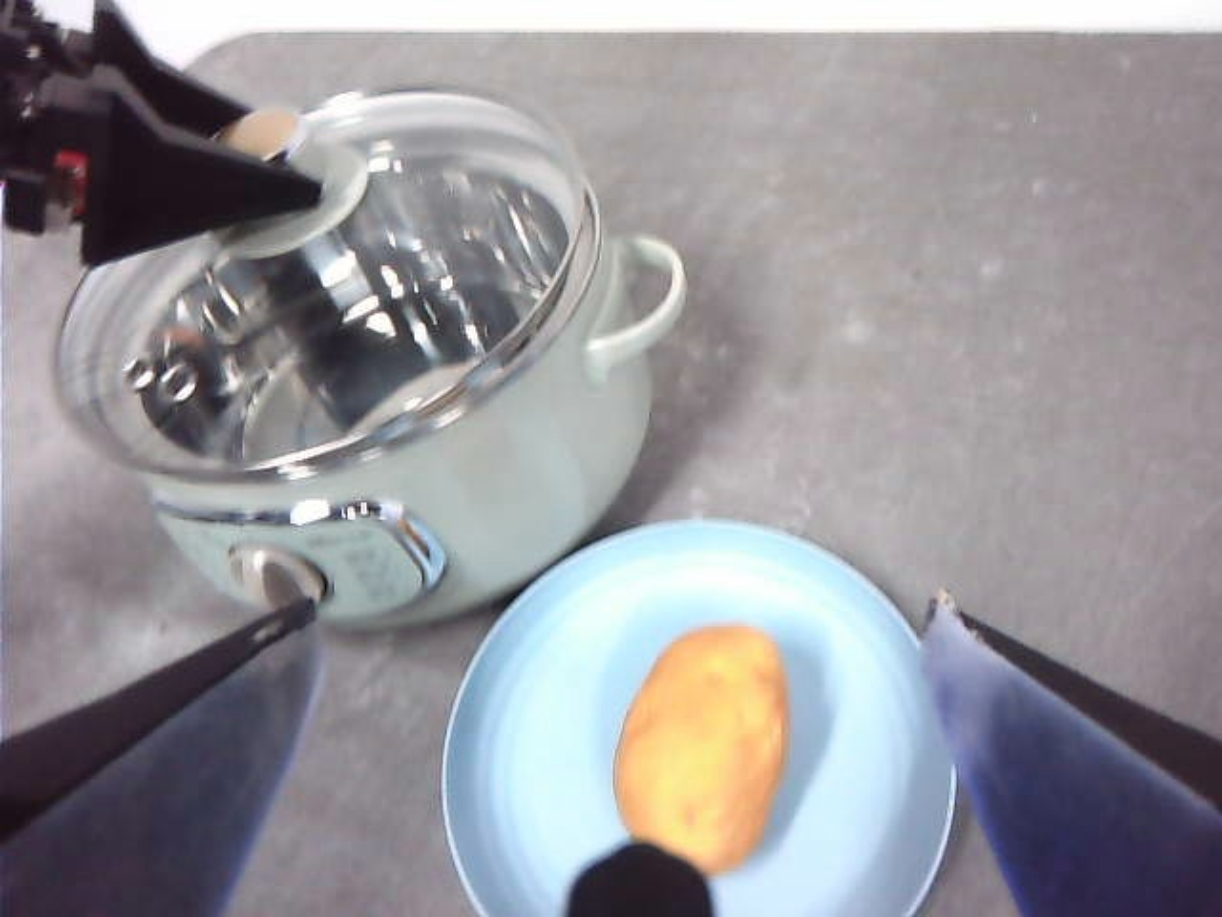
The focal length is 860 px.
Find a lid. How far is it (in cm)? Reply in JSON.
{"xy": [422, 230], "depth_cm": 47.4}
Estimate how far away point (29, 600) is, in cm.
48.3
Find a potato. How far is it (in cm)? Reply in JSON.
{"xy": [705, 742], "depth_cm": 30.4}
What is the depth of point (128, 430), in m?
0.361
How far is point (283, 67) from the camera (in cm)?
87.7
